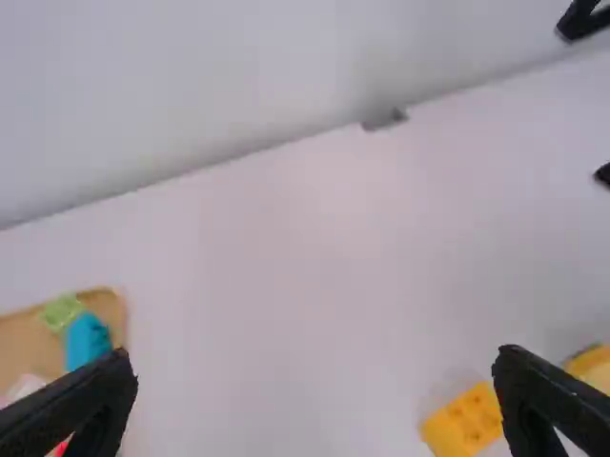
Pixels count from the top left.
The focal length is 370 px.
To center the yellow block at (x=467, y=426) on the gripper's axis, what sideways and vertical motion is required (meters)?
Right by 0.101 m, down by 0.150 m.

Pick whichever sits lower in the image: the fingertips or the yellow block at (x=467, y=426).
The yellow block at (x=467, y=426).

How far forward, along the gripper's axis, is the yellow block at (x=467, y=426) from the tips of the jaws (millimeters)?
92 mm.

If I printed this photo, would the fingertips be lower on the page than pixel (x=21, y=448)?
No.

